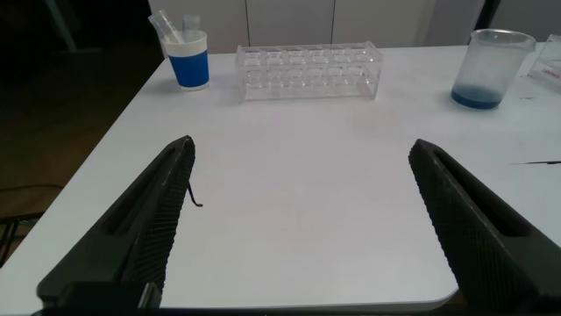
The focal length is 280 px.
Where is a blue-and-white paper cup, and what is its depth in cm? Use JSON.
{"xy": [188, 55], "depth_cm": 48.6}
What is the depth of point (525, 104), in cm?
46.2
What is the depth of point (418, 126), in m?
0.42
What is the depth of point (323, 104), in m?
0.48
